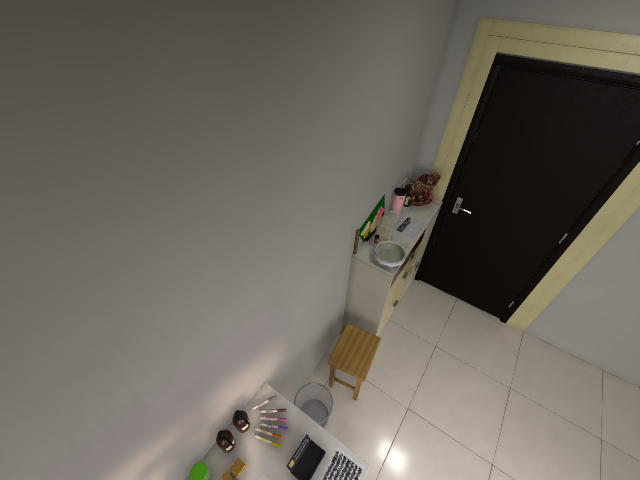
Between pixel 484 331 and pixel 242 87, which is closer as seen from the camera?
pixel 242 87

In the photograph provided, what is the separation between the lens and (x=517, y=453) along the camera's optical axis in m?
2.099

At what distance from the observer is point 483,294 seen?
2.798 metres

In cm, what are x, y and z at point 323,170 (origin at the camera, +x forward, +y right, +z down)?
(126.2, 1.4, -28.6)

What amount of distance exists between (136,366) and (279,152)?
2.437 ft

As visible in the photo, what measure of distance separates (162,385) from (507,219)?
2383mm

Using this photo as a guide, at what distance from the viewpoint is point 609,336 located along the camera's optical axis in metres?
2.337

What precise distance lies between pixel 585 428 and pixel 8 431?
124.59 inches

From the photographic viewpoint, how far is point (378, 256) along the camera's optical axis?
194.0cm

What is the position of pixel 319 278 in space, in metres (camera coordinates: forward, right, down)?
(1.742, -0.003, 0.219)

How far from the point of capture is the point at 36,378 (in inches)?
24.61

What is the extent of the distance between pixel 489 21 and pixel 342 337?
2.127 meters

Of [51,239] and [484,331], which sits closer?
[51,239]

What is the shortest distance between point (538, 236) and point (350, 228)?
1456mm

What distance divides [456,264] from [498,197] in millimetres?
771

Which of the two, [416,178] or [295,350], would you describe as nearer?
[295,350]

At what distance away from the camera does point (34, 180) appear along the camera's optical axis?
1.608 ft

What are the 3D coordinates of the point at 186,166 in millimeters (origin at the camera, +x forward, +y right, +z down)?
(713, -311, -171)

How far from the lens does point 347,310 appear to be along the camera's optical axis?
8.174 feet

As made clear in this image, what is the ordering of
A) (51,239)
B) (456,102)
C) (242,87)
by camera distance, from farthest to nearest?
(456,102), (242,87), (51,239)

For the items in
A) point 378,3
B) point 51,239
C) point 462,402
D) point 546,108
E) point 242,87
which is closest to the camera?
point 51,239

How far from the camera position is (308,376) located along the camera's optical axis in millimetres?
2446

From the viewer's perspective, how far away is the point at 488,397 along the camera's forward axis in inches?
92.81
